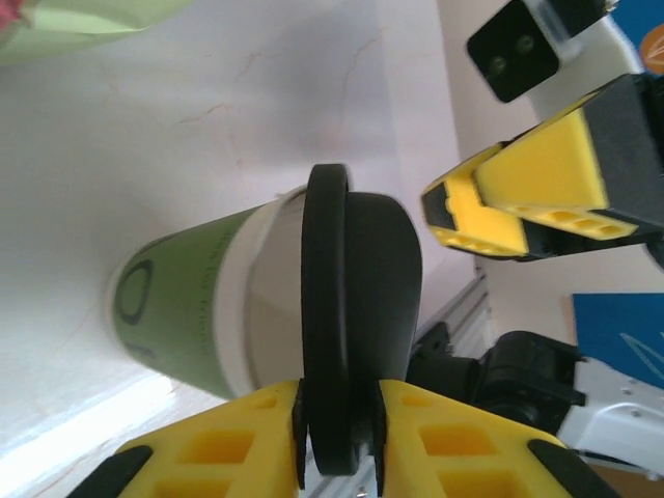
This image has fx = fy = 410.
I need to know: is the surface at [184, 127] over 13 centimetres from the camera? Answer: yes
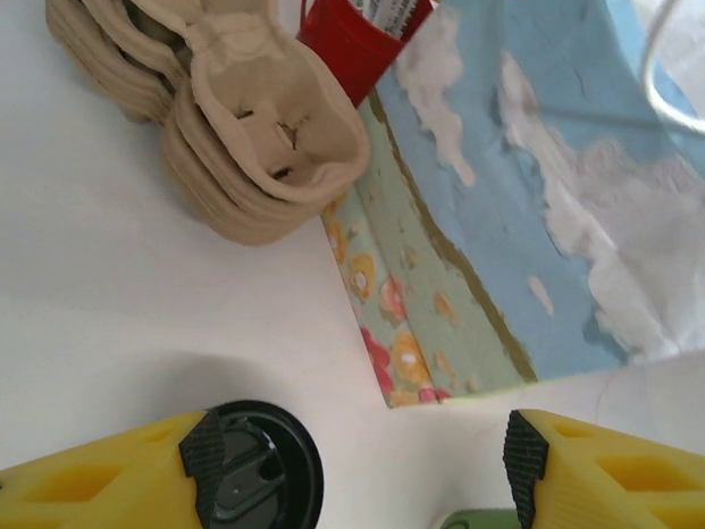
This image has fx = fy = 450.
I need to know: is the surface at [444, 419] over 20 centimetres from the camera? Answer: yes
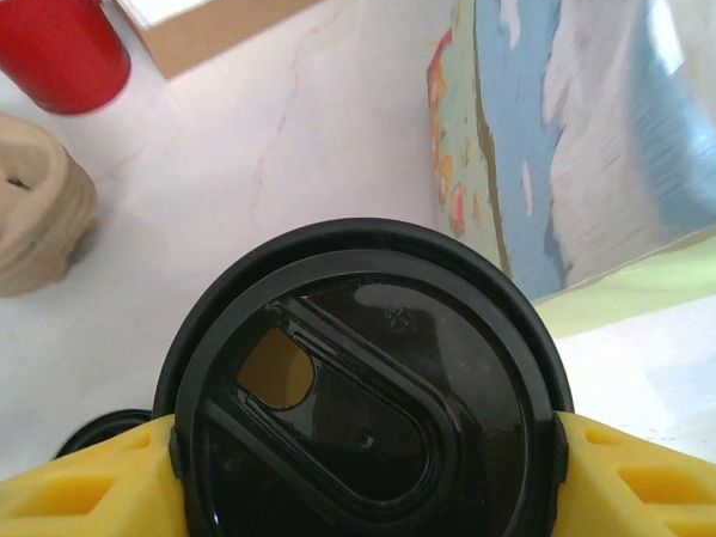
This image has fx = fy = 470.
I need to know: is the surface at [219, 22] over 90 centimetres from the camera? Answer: no
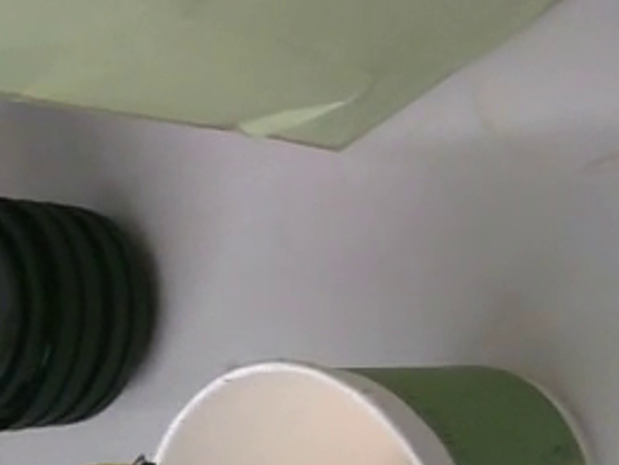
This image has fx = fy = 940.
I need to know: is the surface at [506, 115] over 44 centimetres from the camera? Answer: no
